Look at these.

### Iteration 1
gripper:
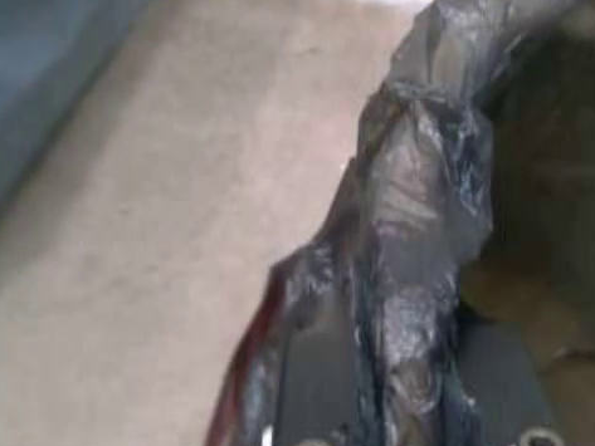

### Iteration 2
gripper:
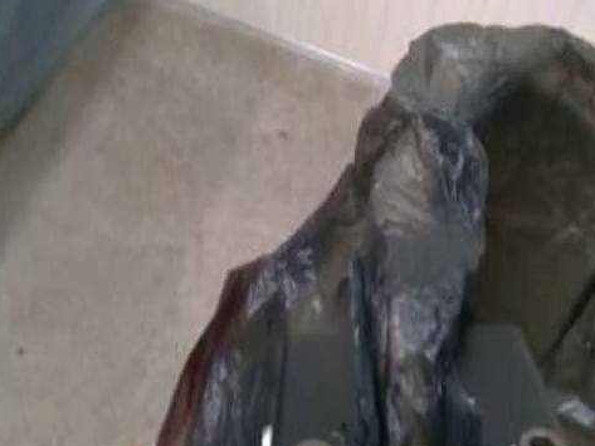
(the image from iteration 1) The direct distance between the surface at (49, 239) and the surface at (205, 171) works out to 19.6 centimeters.
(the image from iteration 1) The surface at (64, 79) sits 83.7 centimeters from the camera.
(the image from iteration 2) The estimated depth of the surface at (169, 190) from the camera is 73.5 centimeters.
